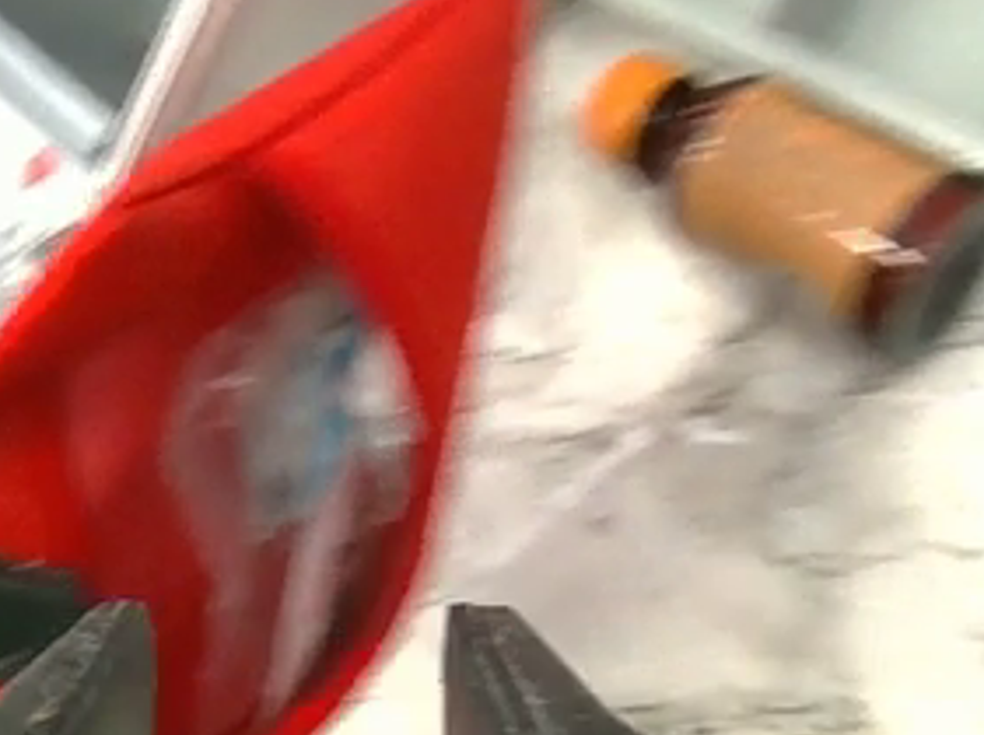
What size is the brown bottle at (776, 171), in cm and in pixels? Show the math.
Actual span ~ 10.0 cm
Opposite edges: (609, 70), (972, 289)
Span in the image = sqrt((972 - 609)**2 + (289 - 70)**2) = 424 px
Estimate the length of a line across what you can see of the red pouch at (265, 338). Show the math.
Actual span ~ 7.0 cm
Opposite edges: (98, 207), (439, 476)
Span in the image = sqrt((439 - 98)**2 + (476 - 207)**2) = 434 px
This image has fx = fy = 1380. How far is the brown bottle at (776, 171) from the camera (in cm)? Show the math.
Distance from the camera = focal length * actual span / span in the image = 1380 * 10.0 / 424 = 32.5 cm
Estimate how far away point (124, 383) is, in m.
0.253
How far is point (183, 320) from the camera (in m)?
0.249
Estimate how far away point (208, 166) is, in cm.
21.0
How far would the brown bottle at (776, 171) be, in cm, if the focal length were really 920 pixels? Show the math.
Distance from the camera = focal length * actual span / span in the image = 920 * 10.0 / 424 = 21.7 cm
